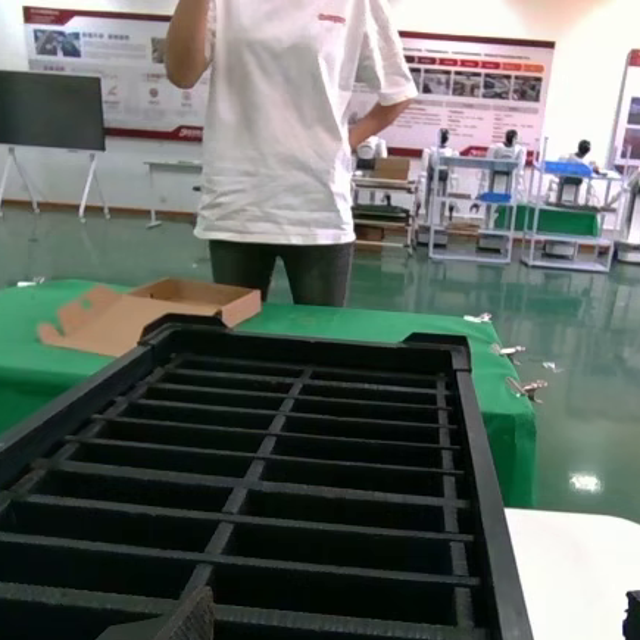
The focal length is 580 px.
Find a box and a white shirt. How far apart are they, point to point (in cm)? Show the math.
Box: pixel (105, 322), depth ≈ 110.4 cm
White shirt: pixel (287, 59), depth ≈ 123.4 cm
Difference across the image ≈ 66.3 cm
Depth difference = 123.4 - 110.4 = 13.0 cm
Straight-line distance = sqrt(difference across the image^2 + depth difference^2) = sqrt(66.3^2 + 13.0^2) = 67.6 cm
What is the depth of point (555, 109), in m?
6.379
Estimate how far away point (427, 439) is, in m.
0.483
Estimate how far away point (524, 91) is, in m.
6.362
